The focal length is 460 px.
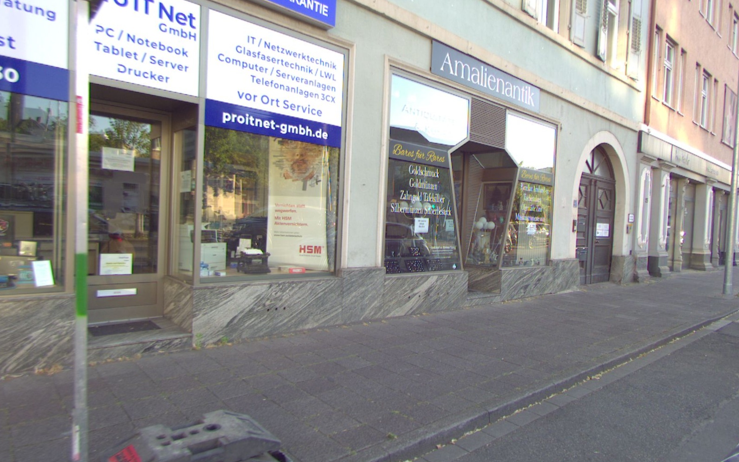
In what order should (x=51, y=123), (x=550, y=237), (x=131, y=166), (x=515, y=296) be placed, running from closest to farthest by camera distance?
(x=131, y=166)
(x=515, y=296)
(x=550, y=237)
(x=51, y=123)

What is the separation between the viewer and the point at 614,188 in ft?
38.5

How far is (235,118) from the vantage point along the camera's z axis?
474 centimetres

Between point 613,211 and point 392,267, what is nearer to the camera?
point 392,267

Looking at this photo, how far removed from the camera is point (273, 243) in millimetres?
5974

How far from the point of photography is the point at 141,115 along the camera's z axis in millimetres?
4868

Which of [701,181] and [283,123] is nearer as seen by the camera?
[283,123]

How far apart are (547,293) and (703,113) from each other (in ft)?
37.6

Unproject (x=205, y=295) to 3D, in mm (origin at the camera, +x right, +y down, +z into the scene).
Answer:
(-1614, 609, 4519)

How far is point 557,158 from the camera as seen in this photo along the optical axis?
918 cm

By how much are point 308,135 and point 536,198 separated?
536 centimetres

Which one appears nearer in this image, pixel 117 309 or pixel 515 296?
pixel 117 309

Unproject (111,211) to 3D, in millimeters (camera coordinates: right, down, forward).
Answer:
(-4908, -347, 8705)

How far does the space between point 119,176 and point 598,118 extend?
9.63 meters

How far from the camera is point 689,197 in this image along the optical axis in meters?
16.9

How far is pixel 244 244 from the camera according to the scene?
6060mm

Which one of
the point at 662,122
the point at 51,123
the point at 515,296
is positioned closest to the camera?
the point at 515,296

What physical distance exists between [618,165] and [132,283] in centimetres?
1126

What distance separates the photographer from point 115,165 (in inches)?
188

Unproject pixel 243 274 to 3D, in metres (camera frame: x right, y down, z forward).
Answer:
(-1.35, 0.44, 4.91)

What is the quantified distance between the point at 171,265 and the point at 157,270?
0.61 ft

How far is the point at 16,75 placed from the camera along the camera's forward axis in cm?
358

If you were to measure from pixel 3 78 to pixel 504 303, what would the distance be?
273 inches
